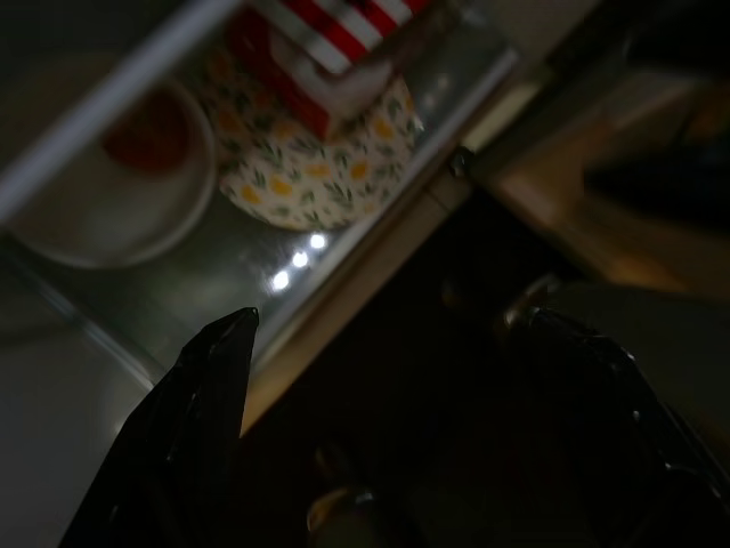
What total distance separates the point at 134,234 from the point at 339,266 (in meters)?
0.154

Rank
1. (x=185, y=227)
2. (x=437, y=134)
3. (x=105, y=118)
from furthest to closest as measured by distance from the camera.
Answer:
(x=437, y=134) > (x=185, y=227) > (x=105, y=118)

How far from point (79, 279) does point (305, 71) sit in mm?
224

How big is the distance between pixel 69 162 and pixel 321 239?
236 mm

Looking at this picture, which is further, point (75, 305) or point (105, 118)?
point (75, 305)

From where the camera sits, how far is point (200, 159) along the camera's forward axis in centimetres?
33.0

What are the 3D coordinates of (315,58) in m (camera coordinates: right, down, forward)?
(-0.032, -0.125, 0.277)

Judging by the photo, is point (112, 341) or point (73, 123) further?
point (112, 341)

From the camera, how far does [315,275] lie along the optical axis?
380 mm

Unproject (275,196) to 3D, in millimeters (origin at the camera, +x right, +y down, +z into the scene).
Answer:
(-74, -58, 370)

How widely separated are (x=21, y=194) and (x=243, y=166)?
0.231 meters

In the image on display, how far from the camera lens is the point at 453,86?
0.410m

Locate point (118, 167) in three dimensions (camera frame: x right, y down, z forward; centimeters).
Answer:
(-17.7, -7.3, 32.9)

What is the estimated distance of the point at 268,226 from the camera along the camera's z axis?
1.226ft

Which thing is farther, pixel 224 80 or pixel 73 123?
pixel 224 80

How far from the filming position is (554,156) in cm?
53.1

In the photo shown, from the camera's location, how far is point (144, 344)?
0.351m

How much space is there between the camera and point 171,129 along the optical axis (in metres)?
0.321

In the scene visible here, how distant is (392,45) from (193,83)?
16.0 centimetres

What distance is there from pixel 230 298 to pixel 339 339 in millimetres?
324

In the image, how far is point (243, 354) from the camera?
100mm

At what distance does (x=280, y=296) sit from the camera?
0.376 meters

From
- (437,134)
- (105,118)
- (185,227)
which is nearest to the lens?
(105,118)
